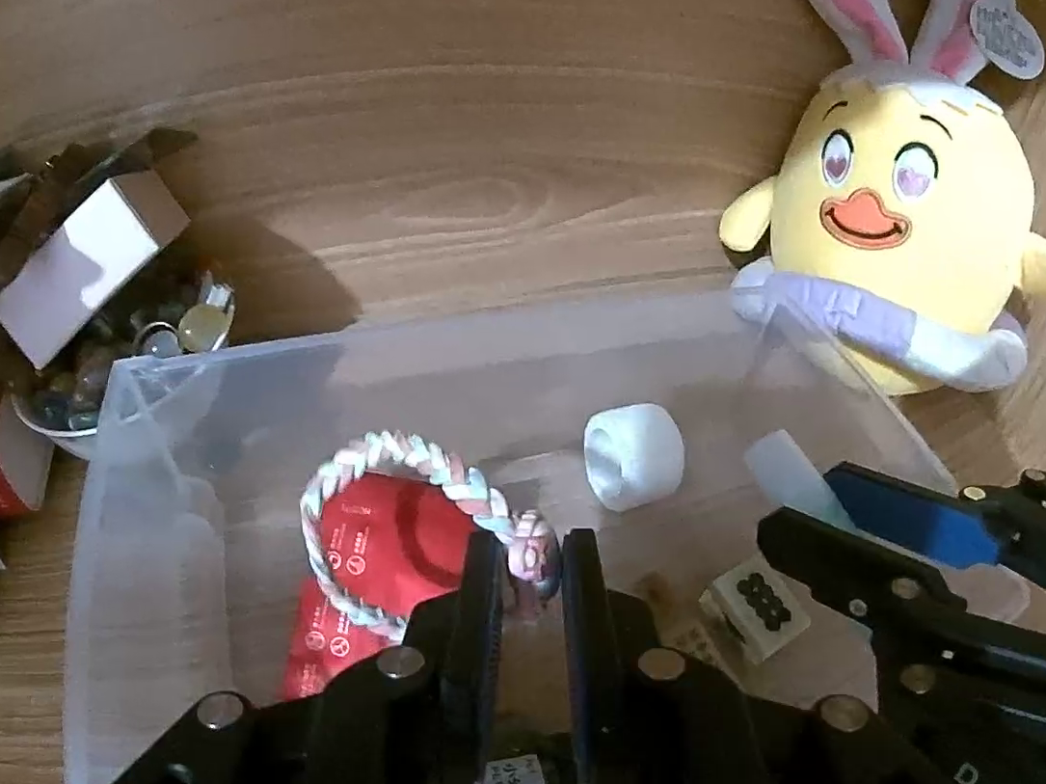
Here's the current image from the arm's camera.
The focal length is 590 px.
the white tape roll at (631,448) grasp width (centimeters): 4.0
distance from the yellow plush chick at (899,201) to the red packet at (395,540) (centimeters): 25.9
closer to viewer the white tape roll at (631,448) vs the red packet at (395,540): red packet
